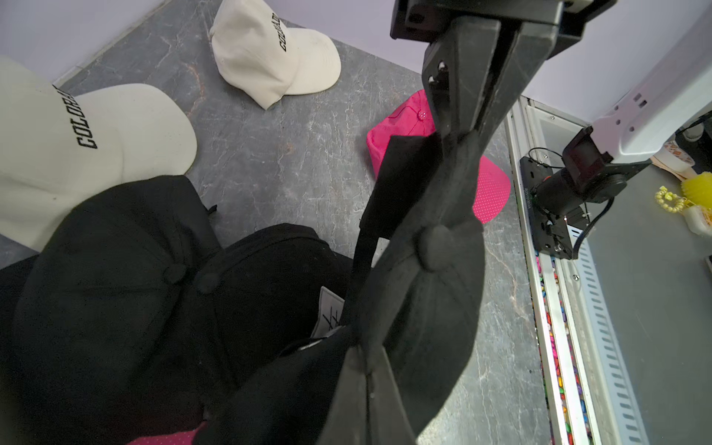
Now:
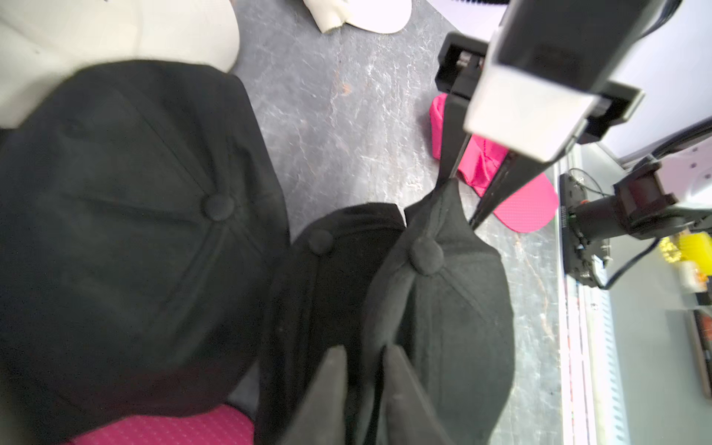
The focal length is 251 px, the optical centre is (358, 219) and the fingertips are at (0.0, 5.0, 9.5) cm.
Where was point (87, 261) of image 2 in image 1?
[81, 329]
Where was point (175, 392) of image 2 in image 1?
[151, 408]
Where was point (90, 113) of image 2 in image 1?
[80, 235]
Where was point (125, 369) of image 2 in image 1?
[110, 394]
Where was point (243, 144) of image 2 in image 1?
[187, 225]
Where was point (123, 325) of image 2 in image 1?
[105, 365]
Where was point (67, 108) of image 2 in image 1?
[65, 236]
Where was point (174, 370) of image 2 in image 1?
[145, 391]
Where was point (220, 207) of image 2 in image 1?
[174, 274]
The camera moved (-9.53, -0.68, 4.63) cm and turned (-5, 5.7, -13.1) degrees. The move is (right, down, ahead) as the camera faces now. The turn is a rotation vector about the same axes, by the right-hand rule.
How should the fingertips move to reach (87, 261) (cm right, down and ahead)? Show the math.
Match in image 1: (81, 329)
Lens distortion: small
With the camera's turn undone = (81, 329) rotated by (5, -5.7, 13.1) degrees = (9, 242)
Parallax in x = 9 - 87 = -78 px
Pixels from centre = 9 - 358 = -349 px
Depth = (focal length * move right - pixels from centre * move ahead) / parallax = (251 * (-9.53) - (-349) * 4.63) / (-78) = (-2392.03 - (-1615.87)) / (-78) = -776.16 / (-78) = 10.0 cm
Right of the camera = (x - centre x) * depth / focal length = (87 - 358) * 10.0 / 251 = -10.8 cm
Down from the camera = (y - centre y) * depth / focal length = (261 - 219) * 10.0 / 251 = 1.7 cm
Offset = (right, down, depth) - fingertips = (-10.8, 1.7, 10.0) - (0.0, 5.0, 9.5) = (-10.8, -3.3, 0.5) cm
Between the fingers? no
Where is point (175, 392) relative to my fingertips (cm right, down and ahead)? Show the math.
Match in image 1: (151, 408)
Lens distortion: small
With the camera's turn undone = (151, 408) rotated by (5, -5.7, 13.1) degrees = (80, 337)
Parallax in x = 80 - 175 = -95 px
Pixels from centre = 80 - 358 = -278 px
Depth = (focal length * move right - pixels from centre * move ahead) / parallax = (251 * (-9.53) - (-278) * 4.63) / (-95) = (-2392.03 - (-1287.14)) / (-95) = -1104.89 / (-95) = 11.6 cm
Right of the camera ≈ -8.5 cm
Down from the camera ≈ 7.6 cm
Offset = (right, down, depth) - fingertips = (-8.5, 7.6, 11.6) - (0.0, 5.0, 9.5) = (-8.5, 2.6, 2.1) cm
Between the fingers? no
